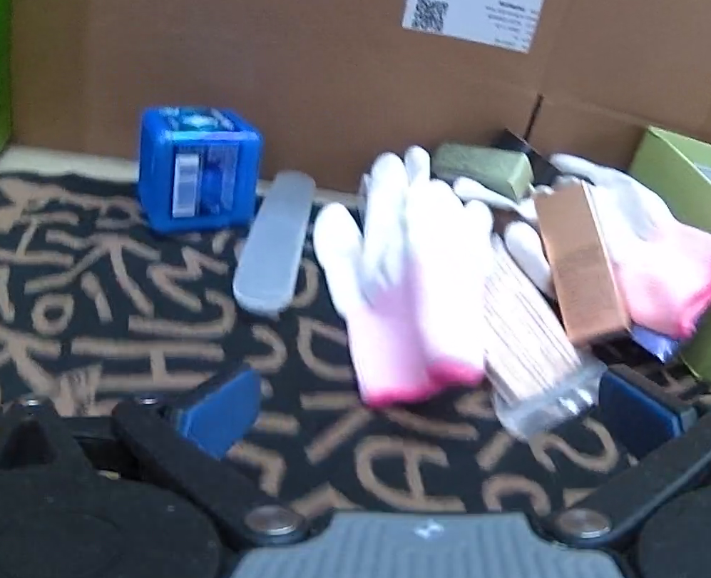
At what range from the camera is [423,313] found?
20.2cm

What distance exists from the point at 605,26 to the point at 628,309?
18.1cm

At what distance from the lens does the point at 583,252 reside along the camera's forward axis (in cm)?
25.1

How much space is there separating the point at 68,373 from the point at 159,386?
0.127 ft

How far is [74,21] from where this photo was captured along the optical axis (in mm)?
266

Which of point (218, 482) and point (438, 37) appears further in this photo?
point (438, 37)

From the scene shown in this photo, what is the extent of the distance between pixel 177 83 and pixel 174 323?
160mm

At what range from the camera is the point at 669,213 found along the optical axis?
26.8cm

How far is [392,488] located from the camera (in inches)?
7.19

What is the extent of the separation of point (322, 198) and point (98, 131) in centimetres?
16.0

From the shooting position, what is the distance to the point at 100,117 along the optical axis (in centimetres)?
30.8

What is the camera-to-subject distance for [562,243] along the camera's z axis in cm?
25.9

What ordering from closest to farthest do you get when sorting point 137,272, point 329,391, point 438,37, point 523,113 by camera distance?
1. point 329,391
2. point 137,272
3. point 438,37
4. point 523,113

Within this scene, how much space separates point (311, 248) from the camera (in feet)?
0.938

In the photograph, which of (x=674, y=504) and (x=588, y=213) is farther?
(x=588, y=213)

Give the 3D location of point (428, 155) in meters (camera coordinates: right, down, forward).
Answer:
(0.046, -0.086, 0.335)

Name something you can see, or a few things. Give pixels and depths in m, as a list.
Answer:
- grey flat case [277,240]: 0.273 m
- blue cube box [198,169]: 0.255 m
- copper-coloured slim box [587,262]: 0.250 m
- olive bar [483,169]: 0.296 m

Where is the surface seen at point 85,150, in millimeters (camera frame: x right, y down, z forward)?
(-188, -89, 322)
